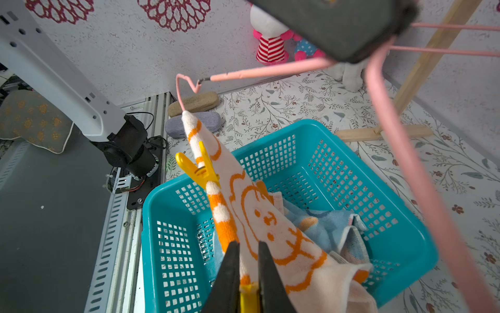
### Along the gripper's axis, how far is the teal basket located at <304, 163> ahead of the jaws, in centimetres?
29 centimetres or so.

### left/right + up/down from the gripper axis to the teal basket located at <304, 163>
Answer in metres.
The in-plane displacement from the gripper axis to the teal basket located at <304, 163> amounts to 0.13 metres right and 0.11 metres down.

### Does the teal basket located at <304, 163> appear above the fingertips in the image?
Yes.

